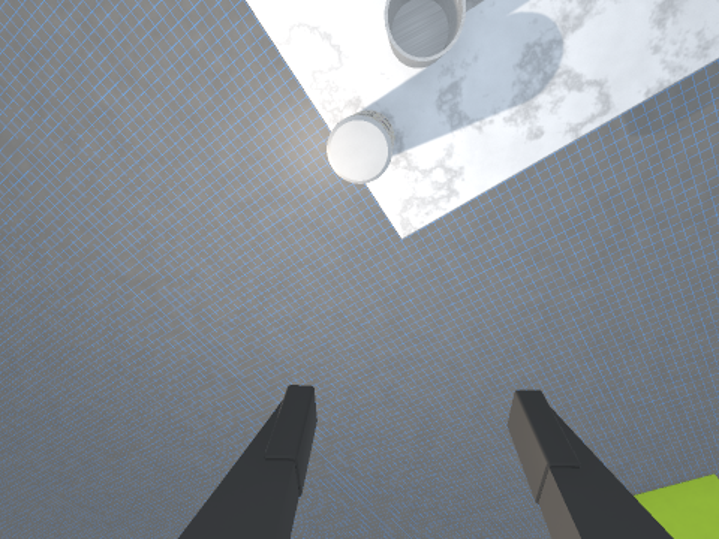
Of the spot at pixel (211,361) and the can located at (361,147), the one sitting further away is the spot at pixel (211,361).
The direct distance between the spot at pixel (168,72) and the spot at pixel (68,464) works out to 204 centimetres.
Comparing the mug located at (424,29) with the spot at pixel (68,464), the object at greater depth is the spot at pixel (68,464).
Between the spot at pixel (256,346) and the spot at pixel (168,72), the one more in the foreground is the spot at pixel (168,72).
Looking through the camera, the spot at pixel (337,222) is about 118 centimetres away.
